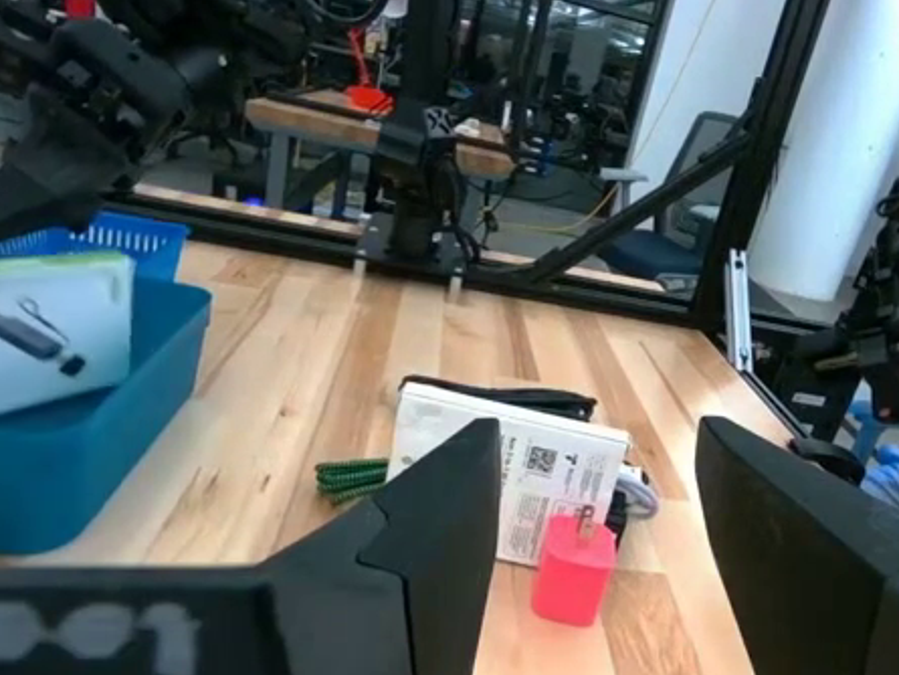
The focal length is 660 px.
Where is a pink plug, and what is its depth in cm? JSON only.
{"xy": [578, 552], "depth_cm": 31.4}
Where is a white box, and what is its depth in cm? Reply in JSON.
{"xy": [562, 455], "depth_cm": 33.3}
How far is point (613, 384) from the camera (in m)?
0.607
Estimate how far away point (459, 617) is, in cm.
7.6
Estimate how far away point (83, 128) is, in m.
0.372
